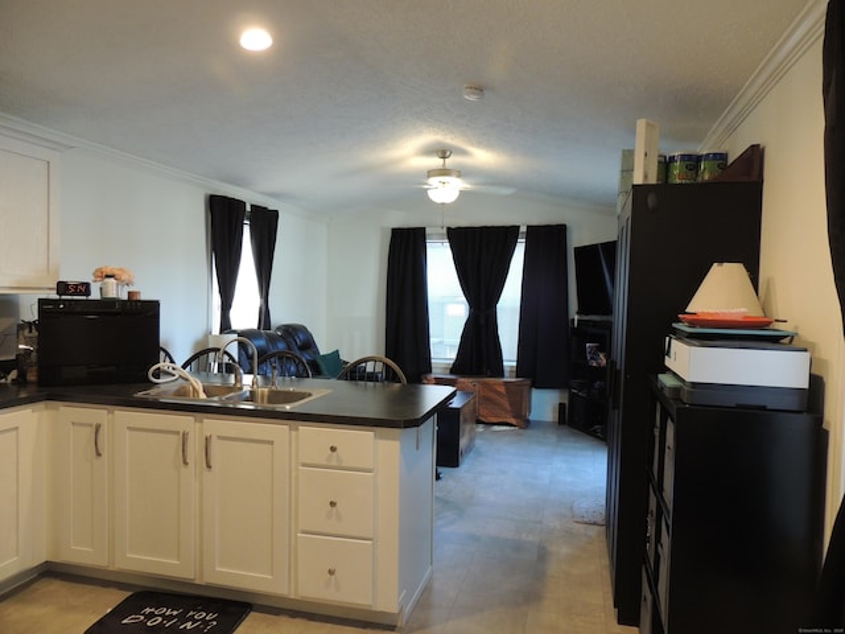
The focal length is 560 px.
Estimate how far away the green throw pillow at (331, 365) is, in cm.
574.6
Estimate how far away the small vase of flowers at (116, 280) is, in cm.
300.4
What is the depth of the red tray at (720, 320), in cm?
187.4
